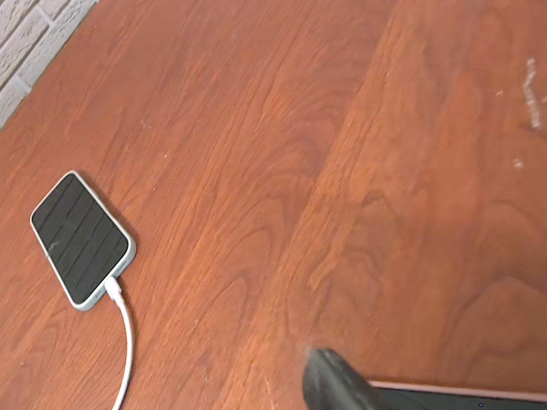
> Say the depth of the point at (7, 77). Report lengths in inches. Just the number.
22.1
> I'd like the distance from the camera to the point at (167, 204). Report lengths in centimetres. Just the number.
34.1
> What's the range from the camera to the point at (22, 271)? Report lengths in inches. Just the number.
14.0
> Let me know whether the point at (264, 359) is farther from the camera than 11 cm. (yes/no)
Yes.
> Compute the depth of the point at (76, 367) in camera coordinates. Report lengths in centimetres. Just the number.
28.9
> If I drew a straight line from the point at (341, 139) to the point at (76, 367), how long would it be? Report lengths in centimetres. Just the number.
26.9
